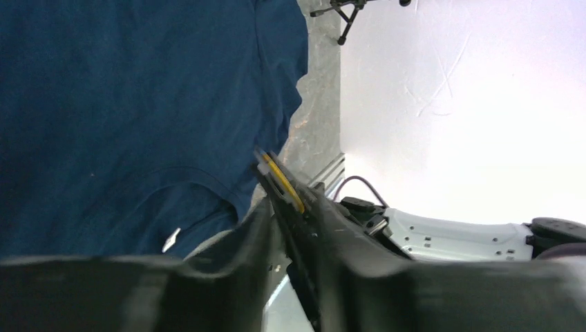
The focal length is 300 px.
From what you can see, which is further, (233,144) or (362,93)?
(362,93)

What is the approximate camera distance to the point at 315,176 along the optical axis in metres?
0.608

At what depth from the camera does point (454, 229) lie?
0.436 m

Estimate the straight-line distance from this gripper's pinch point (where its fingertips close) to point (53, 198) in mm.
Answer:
136

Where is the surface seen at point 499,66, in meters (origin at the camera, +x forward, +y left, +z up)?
(0.629, -0.429, 0.215)

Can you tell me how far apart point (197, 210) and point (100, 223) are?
94 mm

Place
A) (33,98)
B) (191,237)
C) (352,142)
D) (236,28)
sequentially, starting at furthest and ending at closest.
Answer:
(352,142)
(236,28)
(191,237)
(33,98)

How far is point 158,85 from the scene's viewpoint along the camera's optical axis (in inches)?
8.94

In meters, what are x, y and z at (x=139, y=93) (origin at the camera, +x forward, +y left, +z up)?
(0.211, 0.113, 0.052)

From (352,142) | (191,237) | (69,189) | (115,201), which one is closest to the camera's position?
(69,189)

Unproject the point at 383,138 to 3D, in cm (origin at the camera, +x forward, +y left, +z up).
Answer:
(76.4, -22.0, 7.3)

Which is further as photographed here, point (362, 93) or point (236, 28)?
point (362, 93)

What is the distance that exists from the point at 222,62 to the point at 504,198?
711mm

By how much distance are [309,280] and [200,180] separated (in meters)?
0.162

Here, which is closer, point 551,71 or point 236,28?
point 236,28

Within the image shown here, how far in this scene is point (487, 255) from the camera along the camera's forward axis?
1.333ft

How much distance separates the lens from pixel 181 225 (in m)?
0.259

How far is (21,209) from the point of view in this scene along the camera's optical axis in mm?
152

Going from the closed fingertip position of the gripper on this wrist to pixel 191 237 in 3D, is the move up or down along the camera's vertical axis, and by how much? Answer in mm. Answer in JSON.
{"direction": "down", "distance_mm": 46}

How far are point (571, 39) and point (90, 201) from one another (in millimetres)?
814

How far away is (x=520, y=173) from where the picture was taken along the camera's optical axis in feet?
2.191

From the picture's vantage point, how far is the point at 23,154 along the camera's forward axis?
151mm

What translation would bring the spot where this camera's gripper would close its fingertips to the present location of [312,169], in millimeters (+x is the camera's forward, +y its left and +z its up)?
(435, -31, 15)

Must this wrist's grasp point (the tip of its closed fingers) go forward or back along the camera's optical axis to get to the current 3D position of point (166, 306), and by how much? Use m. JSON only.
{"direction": "back", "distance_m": 0.114}

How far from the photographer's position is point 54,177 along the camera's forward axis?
16.6 centimetres

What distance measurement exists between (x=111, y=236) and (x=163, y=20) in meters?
0.162

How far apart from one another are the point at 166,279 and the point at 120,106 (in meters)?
0.201
